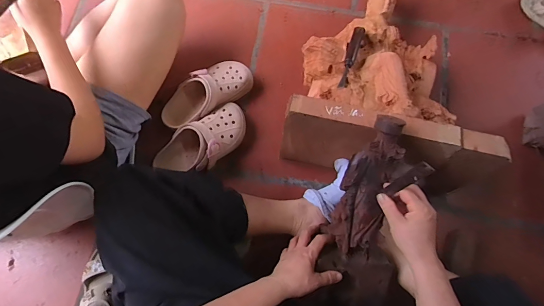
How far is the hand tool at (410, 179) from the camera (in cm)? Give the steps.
Edges: (386, 194), (429, 165)
Physical span across the line of sight ≈ 8.0 cm
Span in pixels = √((429 − 386)² + (194 − 165)²) = 52 px
Focal length ≈ 330 px
Distance = focal length × physical span ÷ span in pixels = 330 × 8.0 ÷ 52 = 50.8 cm
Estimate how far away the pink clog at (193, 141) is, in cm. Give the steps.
Edges: (153, 166), (245, 119)
Physical span across the line of sight ≈ 24.6 cm
Span in pixels = √((245 − 153)² + (166 − 119)²) = 103 px
Distance = focal length × physical span ÷ span in pixels = 330 × 24.6 ÷ 103 = 78.8 cm
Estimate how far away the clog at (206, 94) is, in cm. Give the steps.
Edges: (160, 115), (250, 69)
Physical span across the line of sight ≈ 24.9 cm
Span in pixels = √((250 − 160)² + (115 − 69)²) = 101 px
Distance = focal length × physical span ÷ span in pixels = 330 × 24.9 ÷ 101 = 81.4 cm
